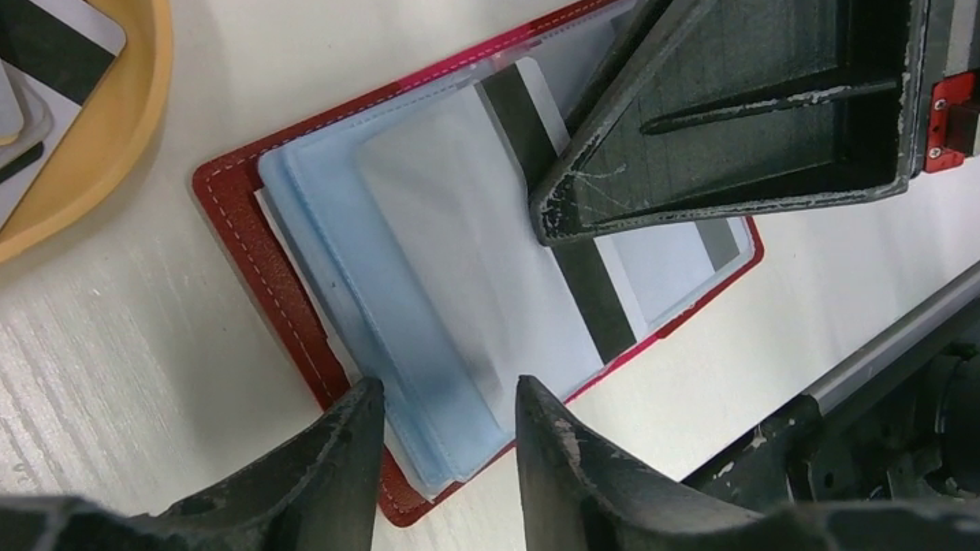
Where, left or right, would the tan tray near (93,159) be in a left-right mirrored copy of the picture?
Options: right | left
right
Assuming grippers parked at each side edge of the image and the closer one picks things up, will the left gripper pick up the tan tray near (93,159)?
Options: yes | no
yes
